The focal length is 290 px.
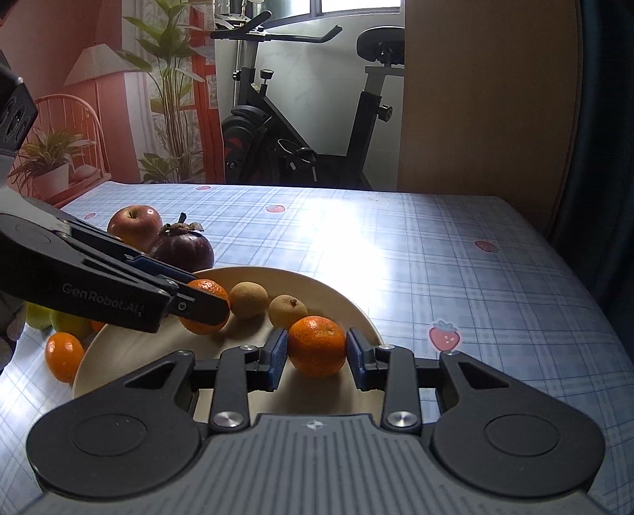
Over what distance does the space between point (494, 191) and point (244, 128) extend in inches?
40.24

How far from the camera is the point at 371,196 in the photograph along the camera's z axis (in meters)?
0.43

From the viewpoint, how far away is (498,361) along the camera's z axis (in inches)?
6.98

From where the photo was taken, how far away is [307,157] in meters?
0.88

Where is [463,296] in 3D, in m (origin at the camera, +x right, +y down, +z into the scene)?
(0.132, 0.031, 0.237)

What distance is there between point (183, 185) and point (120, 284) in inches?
18.30

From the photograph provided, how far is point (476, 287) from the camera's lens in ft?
0.81

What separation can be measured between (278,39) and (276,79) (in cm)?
25.7

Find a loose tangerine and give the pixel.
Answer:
(63,354)

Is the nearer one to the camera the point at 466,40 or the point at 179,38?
the point at 466,40

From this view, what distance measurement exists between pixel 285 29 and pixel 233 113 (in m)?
0.51

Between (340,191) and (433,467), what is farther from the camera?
(340,191)

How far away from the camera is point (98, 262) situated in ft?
0.33

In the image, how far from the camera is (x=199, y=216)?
1.250 ft

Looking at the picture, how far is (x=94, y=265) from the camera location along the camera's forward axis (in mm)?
98

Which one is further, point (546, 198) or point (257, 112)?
point (257, 112)

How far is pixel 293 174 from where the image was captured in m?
1.13

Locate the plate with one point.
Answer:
(158, 349)

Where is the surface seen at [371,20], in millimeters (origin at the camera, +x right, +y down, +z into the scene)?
(232, -959, 884)
